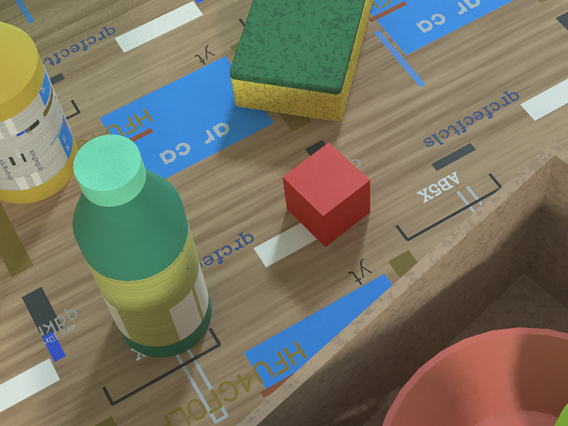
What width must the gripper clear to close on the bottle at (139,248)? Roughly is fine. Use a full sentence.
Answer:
The bottle at (139,248) is approximately 5 cm in width.
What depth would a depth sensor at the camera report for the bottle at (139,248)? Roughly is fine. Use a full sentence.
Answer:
Measured from the camera, the bottle at (139,248) is 49 cm away.
